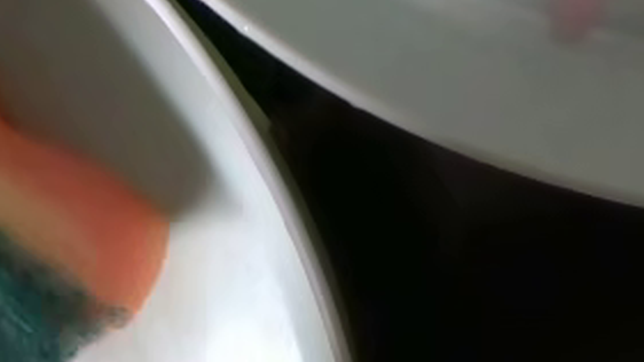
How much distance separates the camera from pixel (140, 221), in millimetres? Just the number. 104
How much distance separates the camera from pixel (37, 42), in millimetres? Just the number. 113
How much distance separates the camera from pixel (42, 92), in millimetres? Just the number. 113
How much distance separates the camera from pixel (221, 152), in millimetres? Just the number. 102
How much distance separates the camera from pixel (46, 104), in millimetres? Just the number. 112
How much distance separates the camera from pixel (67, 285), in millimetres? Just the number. 85
